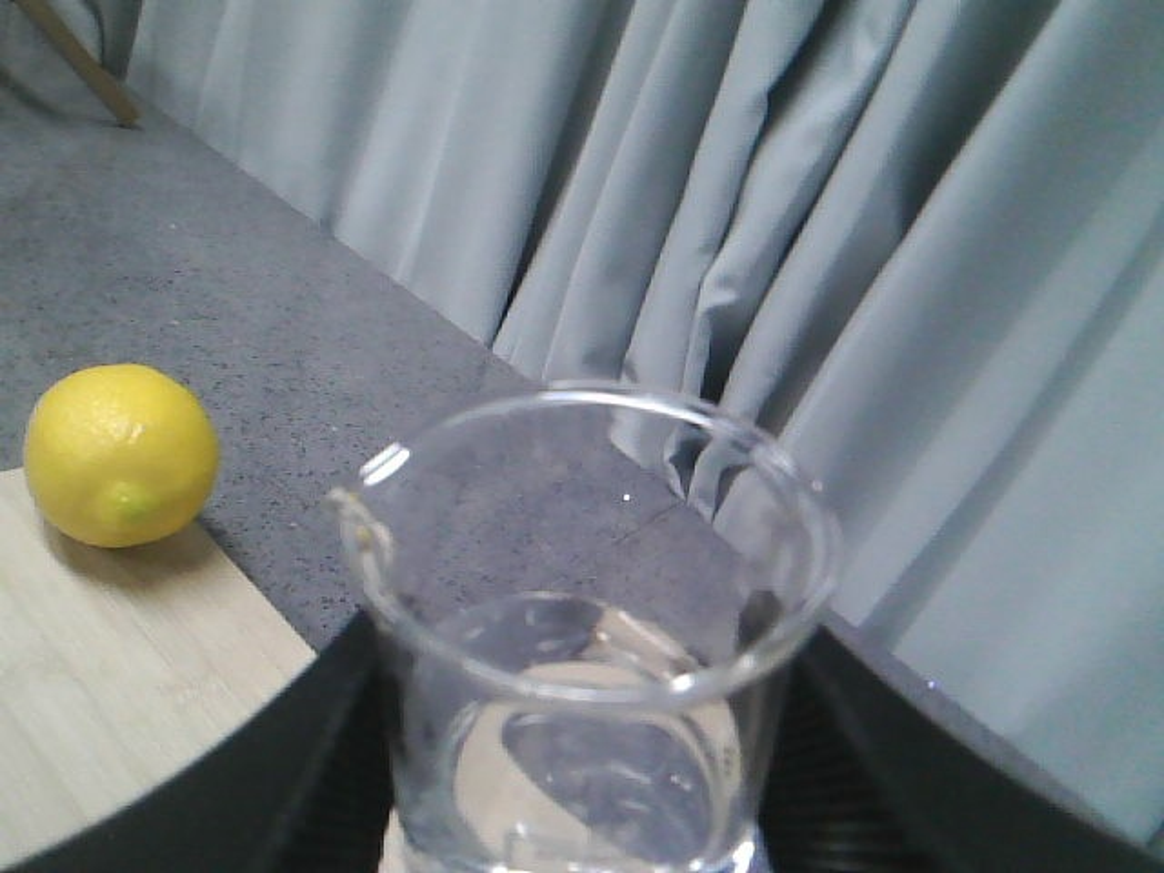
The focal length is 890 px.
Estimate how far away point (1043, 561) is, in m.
0.52
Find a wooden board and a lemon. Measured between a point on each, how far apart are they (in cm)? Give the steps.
Wooden board: pixel (139, 653), depth ≈ 30.9 cm
Lemon: pixel (119, 437), depth ≈ 30.9 cm
Gap in the image plane ≈ 7.5 cm
Depth gap = 30.9 − 30.9 = 0.0 cm
Straight-line distance = √(gap in the image plane² + depth gap²) = √(7.5² + 0.0²) = 7.5 cm
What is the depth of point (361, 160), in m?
0.74
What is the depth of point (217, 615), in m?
0.34
